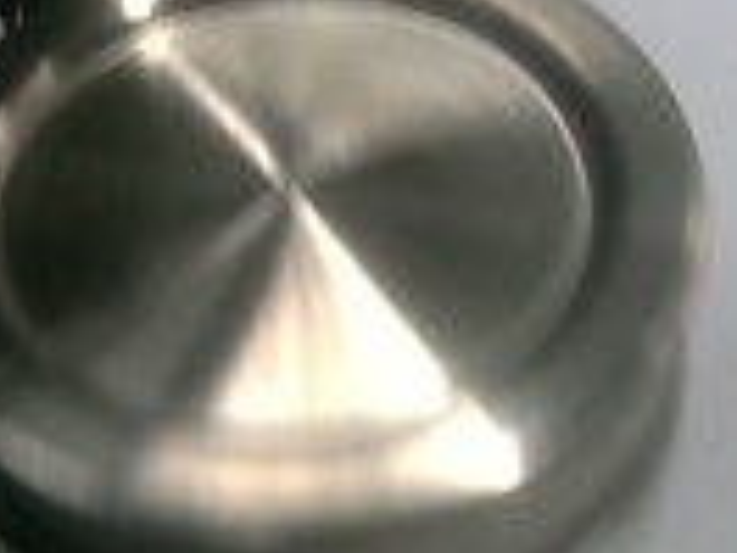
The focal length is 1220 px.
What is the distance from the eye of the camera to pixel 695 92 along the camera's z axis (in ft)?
1.16

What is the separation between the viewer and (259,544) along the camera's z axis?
9.9cm

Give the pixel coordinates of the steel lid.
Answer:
(293,265)

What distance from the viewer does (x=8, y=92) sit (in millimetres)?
118

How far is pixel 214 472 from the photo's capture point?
9.9 cm

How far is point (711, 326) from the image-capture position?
0.992 ft
